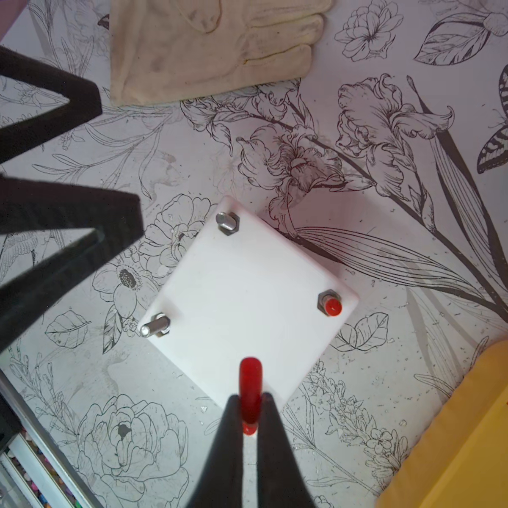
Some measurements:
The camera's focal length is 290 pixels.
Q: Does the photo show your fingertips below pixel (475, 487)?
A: no
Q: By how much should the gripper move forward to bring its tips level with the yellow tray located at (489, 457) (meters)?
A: 0.088 meters
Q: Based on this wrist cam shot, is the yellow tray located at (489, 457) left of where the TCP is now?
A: no
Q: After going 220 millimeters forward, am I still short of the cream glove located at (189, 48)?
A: yes
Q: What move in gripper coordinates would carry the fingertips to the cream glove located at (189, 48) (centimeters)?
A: 6.7 centimeters to the left, then 13.1 centimeters up, then 30.8 centimeters forward
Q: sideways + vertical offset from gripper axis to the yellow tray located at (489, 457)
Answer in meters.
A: 0.211 meters to the right, then 0.177 meters down
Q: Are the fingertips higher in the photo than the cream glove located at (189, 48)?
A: no
